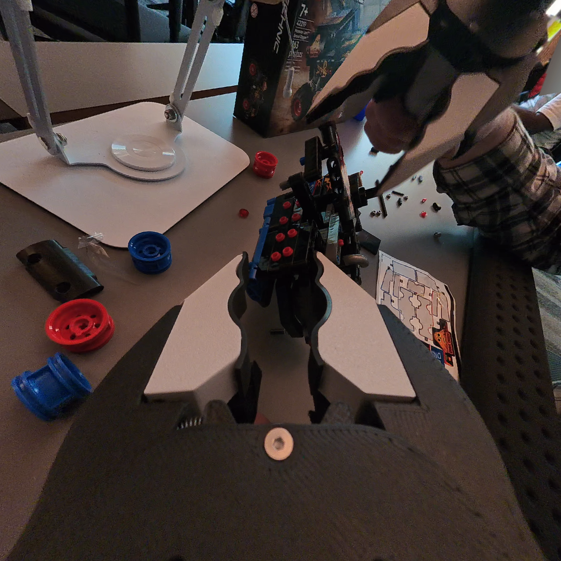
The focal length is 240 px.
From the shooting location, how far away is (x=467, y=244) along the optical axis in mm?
398

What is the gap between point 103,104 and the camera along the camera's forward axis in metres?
0.297

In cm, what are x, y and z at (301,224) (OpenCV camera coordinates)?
(1.3, -3.5, 14.5)

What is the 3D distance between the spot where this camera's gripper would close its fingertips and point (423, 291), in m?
0.232

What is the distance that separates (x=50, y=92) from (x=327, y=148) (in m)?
0.360

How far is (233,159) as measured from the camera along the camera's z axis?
1.036ft

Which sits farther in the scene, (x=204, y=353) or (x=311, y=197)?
(x=311, y=197)

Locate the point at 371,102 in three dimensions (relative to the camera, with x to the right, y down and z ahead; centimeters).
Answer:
(8.6, -16.9, 22.3)

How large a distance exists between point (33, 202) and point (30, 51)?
0.360 feet

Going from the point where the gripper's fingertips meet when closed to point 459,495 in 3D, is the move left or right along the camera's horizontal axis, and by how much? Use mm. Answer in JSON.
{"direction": "right", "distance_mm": 32}

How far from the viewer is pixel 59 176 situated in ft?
0.712

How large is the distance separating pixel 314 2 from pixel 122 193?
1.005ft

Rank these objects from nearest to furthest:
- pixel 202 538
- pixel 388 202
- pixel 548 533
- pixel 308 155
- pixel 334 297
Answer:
pixel 202 538
pixel 334 297
pixel 308 155
pixel 548 533
pixel 388 202

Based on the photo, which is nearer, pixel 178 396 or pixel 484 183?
pixel 178 396

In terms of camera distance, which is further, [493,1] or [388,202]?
[388,202]

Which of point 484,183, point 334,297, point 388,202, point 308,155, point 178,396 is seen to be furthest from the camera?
point 388,202

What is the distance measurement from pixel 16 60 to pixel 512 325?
0.506 meters

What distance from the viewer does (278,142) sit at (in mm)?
383

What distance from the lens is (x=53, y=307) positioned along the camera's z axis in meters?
0.164

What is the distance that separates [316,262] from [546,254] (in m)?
0.394

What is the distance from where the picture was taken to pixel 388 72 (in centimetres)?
17.0

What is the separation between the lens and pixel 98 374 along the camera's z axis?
0.500 ft

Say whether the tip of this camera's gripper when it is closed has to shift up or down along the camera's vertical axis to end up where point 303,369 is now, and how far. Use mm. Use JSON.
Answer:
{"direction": "down", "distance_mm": 90}

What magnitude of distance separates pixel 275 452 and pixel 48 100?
16.65 inches

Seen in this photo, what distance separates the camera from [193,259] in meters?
0.220

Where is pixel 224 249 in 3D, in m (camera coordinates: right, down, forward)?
(-0.056, -0.031, 0.236)

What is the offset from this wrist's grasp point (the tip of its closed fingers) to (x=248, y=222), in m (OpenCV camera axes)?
(-0.037, -0.050, 0.114)
